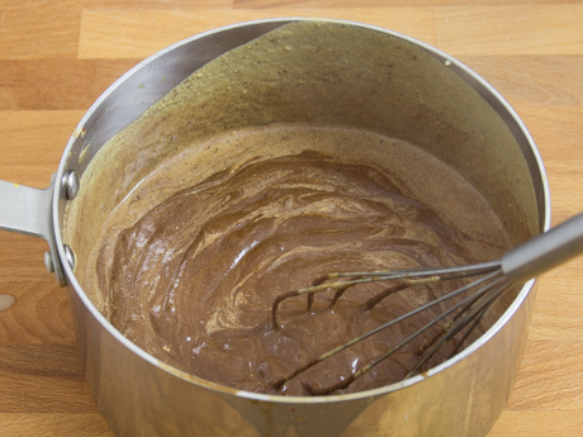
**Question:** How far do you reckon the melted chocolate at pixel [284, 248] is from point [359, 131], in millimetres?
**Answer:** about 70 mm

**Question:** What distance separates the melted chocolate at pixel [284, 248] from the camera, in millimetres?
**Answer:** about 428 mm

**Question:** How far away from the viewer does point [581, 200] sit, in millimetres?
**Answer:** about 437 mm

